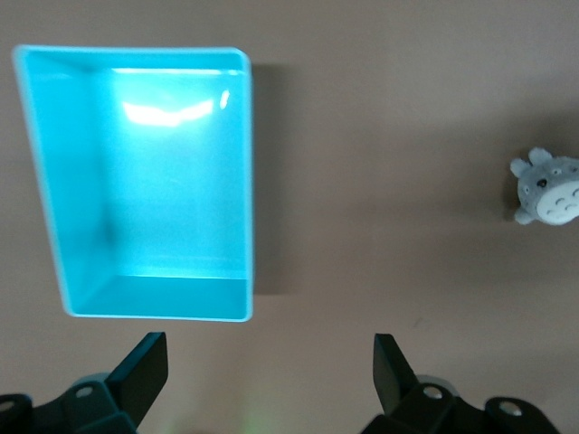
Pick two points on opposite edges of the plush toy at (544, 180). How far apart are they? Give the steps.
Real size ≈ 9.5 cm
Endpoints: (544, 150), (544, 222)
Size in pixels = 222 − 150 = 72 px
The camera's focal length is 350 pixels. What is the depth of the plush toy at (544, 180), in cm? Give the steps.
Distance from the camera = focal length × real size / size in pixels = 350 × 9.5 / 72 = 46.2 cm
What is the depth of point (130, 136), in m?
0.48
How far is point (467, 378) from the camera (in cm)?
59.7
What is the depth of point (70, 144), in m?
0.44
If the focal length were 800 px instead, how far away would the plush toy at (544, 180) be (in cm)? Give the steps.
Distance from the camera = focal length × real size / size in pixels = 800 × 9.5 / 72 = 105.6 cm
